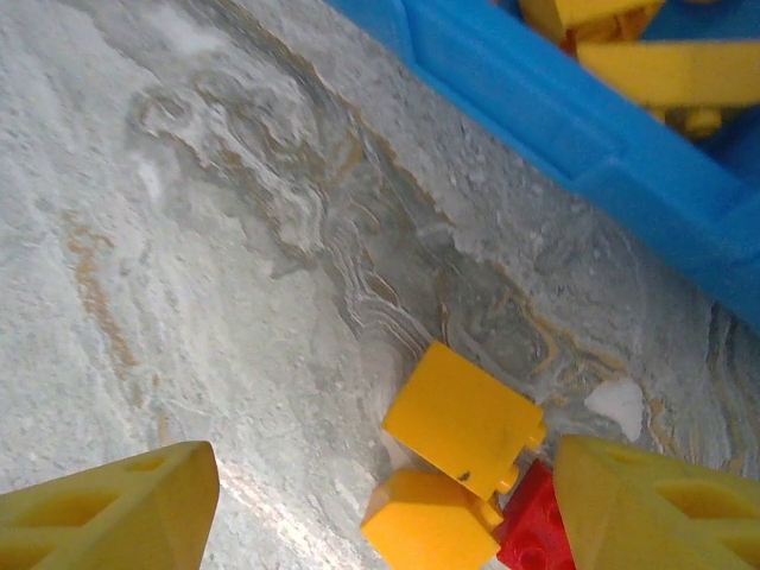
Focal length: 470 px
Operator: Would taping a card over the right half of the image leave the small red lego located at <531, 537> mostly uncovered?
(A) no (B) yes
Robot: (A)
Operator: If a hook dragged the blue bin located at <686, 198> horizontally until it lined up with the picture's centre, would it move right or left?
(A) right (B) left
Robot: (B)
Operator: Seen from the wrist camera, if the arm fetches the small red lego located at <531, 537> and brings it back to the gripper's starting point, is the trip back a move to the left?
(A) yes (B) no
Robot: (A)
